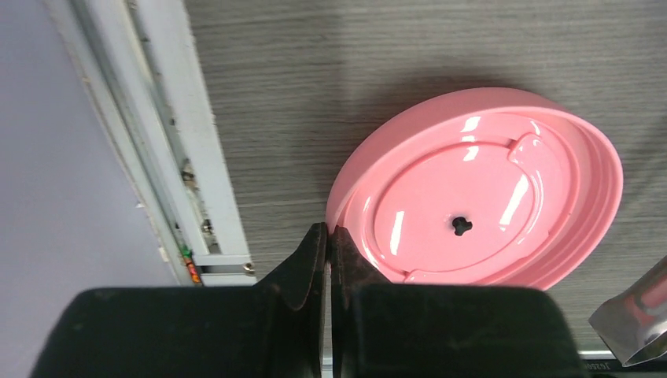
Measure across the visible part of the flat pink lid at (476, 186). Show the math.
Physical span ≈ 11.8 cm
Opposite edges: (336, 179), (621, 194)
Span in pixels = √((621 - 336)² + (194 - 179)²) = 285 px
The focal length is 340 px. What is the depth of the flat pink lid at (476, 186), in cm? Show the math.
Distance from the camera = focal length · physical span / span in pixels = 340 · 11.8 / 285 = 14.1 cm
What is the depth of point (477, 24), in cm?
12.3
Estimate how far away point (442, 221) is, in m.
0.153
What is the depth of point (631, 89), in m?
0.135
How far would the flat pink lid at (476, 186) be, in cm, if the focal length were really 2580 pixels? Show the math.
Distance from the camera = focal length · physical span / span in pixels = 2580 · 11.8 / 285 = 106.8 cm
